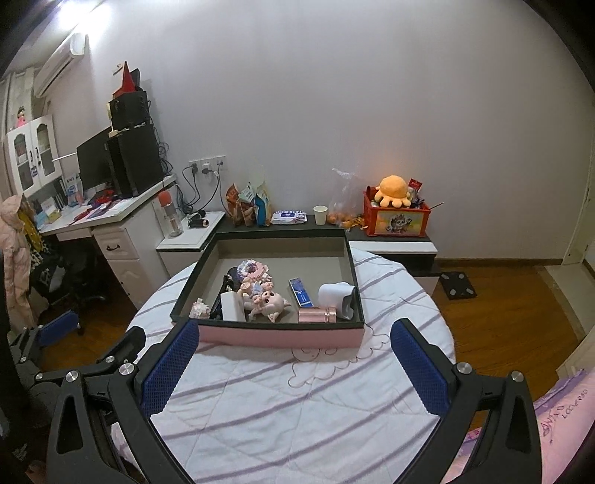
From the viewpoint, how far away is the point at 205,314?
1.074ft

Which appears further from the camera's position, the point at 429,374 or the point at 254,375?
the point at 254,375

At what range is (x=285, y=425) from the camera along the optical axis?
0.721ft

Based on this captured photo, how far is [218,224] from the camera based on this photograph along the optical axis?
1.285 m

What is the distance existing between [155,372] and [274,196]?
4.212ft

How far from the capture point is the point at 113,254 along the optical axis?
962mm

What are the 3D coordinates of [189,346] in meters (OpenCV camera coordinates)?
(-0.050, 0.044, 0.097)

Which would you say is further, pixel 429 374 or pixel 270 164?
pixel 270 164

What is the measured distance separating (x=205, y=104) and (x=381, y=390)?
4.560 feet

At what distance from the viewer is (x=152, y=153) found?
1.045 meters

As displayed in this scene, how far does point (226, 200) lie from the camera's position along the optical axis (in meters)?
1.326

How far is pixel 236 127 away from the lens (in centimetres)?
107.4

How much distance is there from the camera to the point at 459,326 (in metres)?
1.028

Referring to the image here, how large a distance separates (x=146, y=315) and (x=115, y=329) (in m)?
1.298

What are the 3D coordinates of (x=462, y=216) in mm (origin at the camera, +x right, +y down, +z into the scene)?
(1121, -253, 1197)

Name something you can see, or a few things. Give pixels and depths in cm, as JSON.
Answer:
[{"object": "low dark shelf", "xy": [356, 235], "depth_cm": 112.7}, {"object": "pig doll", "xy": [269, 301], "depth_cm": 34.0}, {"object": "striped white cover", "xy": [298, 395], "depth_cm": 25.4}, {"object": "blue flat pack", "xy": [301, 292], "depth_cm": 37.9}, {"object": "red toy crate", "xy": [398, 219], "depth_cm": 104.1}, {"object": "rose-gold cylinder", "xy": [318, 315], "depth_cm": 30.2}]

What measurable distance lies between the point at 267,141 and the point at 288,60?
0.467 meters

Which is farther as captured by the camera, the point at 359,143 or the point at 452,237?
the point at 452,237
